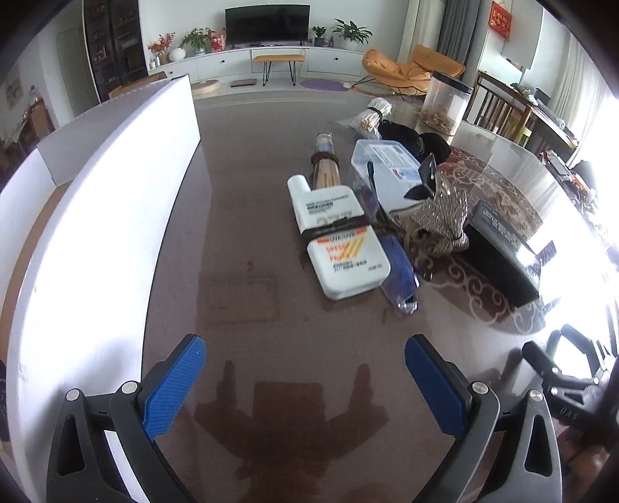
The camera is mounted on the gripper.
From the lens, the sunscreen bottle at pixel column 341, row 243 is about 17 cm away.
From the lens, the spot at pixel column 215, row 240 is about 19 cm away.
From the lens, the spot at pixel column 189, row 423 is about 12 cm away.
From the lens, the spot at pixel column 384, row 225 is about 19 cm away.
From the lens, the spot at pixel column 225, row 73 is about 183 cm away.
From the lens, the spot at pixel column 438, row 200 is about 14 cm away.
